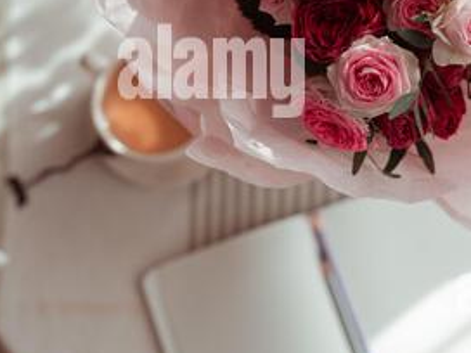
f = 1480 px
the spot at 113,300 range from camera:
1.142 meters
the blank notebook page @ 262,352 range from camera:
1.119 meters
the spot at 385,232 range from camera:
1.157 meters
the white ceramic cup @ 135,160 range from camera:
1.150 meters
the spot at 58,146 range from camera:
1.194 meters
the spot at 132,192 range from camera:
1.178 meters
